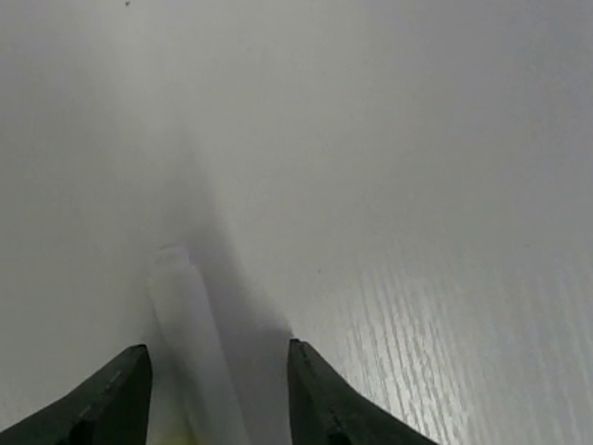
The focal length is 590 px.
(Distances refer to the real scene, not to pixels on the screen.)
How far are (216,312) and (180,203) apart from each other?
0.029 meters

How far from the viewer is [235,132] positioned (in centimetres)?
15.2

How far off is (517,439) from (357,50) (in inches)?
4.32

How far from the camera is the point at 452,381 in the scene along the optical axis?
15.5cm

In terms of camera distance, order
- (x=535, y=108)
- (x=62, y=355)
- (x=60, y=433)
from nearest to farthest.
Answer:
(x=60, y=433)
(x=62, y=355)
(x=535, y=108)

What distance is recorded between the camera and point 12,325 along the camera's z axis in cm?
14.1

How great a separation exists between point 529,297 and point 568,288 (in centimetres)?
1.1

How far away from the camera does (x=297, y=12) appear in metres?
0.157

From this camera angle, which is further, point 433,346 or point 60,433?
point 433,346

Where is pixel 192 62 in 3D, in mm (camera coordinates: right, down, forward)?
(-27, -40, 152)

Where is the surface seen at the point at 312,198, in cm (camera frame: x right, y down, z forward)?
(0.4, -0.6, 15.4)

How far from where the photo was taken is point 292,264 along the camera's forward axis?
0.498 ft

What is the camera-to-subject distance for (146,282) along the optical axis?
14.6cm

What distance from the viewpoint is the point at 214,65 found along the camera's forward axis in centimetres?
15.3

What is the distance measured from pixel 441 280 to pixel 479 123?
42 mm

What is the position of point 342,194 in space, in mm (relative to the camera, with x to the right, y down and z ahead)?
(11, -7, 155)

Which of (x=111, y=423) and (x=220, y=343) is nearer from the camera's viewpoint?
(x=111, y=423)

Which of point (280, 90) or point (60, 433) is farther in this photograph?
point (280, 90)

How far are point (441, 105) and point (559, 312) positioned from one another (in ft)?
0.205

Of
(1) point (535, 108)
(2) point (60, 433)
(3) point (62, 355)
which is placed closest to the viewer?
(2) point (60, 433)

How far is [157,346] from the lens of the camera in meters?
0.145

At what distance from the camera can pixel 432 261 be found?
0.157 meters

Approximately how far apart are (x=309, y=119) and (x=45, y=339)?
87 mm
